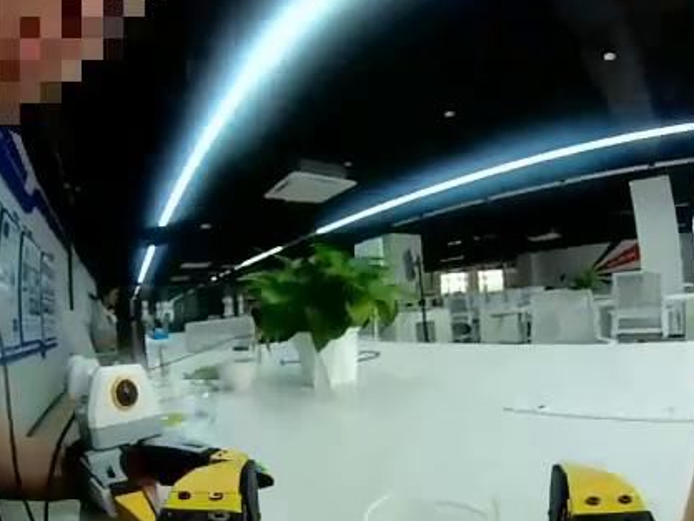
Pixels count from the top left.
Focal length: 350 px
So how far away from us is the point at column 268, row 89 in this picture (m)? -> Around 2.75 m.
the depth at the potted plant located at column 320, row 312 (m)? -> Around 0.71 m.
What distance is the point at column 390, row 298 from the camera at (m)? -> Around 0.74 m.
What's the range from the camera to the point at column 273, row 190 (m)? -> Around 4.62 m.
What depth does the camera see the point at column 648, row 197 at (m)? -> Around 3.68 m.
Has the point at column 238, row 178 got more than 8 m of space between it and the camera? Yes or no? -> No.
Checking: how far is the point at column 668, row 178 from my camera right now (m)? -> Around 3.45 m.
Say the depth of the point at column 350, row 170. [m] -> Around 4.32 m.
